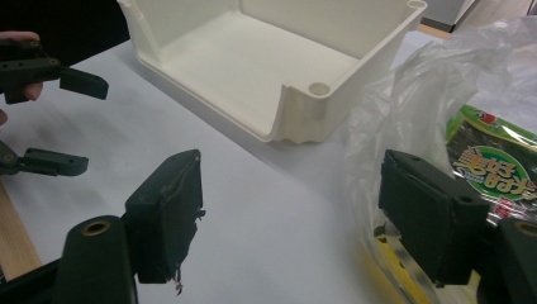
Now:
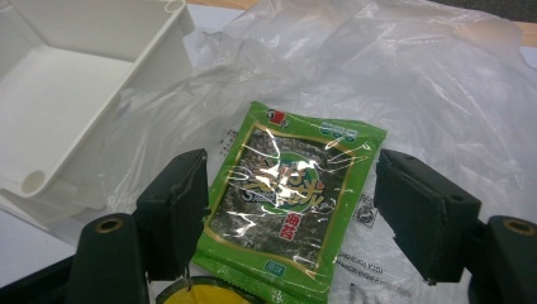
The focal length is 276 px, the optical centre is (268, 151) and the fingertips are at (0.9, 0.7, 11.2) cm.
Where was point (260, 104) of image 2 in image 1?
[470, 106]
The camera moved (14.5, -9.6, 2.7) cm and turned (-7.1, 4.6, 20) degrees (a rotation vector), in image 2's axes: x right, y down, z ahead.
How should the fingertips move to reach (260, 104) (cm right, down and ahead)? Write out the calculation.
Same point in image 1: (470, 106)
Lens distortion: small
Without the rotation = (470, 106) rotated by (7.1, -4.6, -20) degrees = (413, 11)
Disparity in x = 413 - 260 = 153 px
Pixels from centre = 413 - 268 = 145 px
Depth = (focal length * move right - pixels from centre * move ahead) / disparity = (276 * 14.5 - 145 * 2.7) / 153 = (4002 - 391.5) / 153 = 3610.5 / 153 = 23.6 cm
Right of the camera = (x - centre x) * depth / focal length = (260 - 268) * 23.6 / 276 = -0.7 cm
Down from the camera = (y - centre y) * depth / focal length = (104 - 151) * 23.6 / 276 = -4.0 cm
From the fingertips = (right, down, depth) - fingertips = (-0.7, -4.0, 23.6) - (0.9, 0.7, 11.2) = (-1.6, -4.7, 12.4) cm
Is that point where the fingertips would close? no
